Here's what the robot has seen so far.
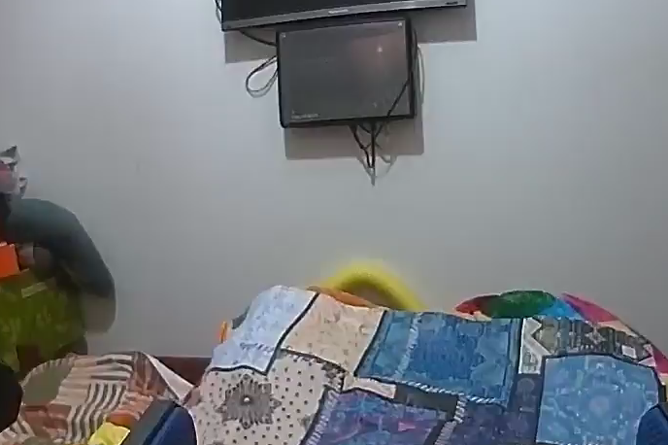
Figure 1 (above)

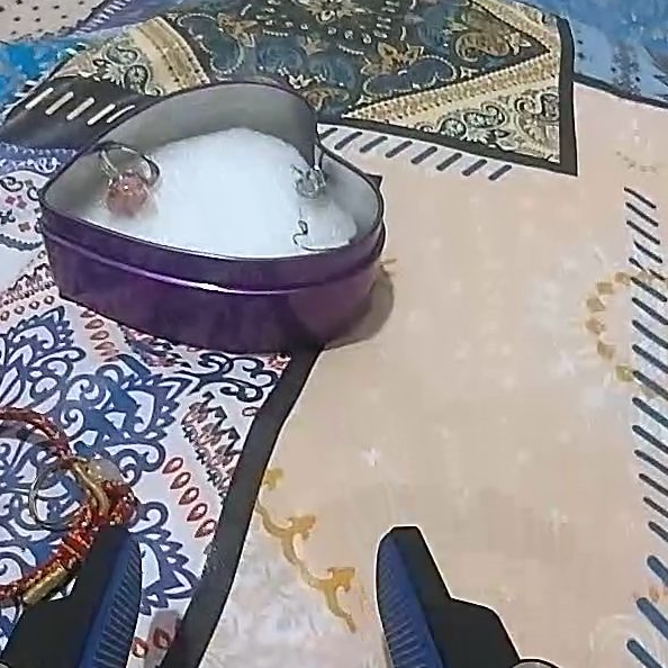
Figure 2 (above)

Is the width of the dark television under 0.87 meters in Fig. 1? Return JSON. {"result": true}
